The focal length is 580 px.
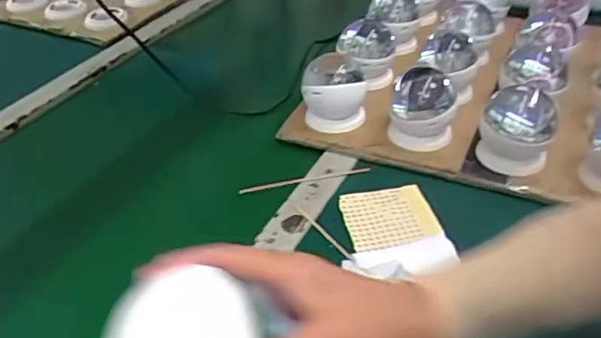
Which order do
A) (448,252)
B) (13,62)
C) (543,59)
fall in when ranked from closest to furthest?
(448,252) → (543,59) → (13,62)

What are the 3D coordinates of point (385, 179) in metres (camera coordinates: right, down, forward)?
(0.095, 0.012, 0.643)

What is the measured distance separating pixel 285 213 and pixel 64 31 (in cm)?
68.7

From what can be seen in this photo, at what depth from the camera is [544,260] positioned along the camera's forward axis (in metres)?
0.35

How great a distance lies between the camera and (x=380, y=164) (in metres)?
0.67

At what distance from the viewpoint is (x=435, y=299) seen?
0.970ft

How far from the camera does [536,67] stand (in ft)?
2.18

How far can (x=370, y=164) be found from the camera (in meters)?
0.67

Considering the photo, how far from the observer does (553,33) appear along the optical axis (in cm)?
75.4

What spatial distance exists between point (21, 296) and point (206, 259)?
0.58 meters

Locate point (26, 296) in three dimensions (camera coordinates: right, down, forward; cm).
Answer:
(-35.4, 16.4, 74.7)

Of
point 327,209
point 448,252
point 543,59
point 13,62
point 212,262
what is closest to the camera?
point 212,262

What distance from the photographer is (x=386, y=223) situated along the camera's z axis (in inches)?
23.13

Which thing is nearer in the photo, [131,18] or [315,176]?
[315,176]

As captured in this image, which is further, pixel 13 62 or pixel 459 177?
pixel 13 62

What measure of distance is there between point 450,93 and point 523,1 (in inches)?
15.69

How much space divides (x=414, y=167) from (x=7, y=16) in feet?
2.97

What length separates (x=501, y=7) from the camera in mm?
907

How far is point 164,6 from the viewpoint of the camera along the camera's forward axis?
111.5 cm

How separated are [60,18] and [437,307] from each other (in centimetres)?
104.1

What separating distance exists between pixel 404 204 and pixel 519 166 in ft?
0.45

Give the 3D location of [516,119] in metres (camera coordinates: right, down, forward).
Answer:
(0.214, -0.049, 0.574)
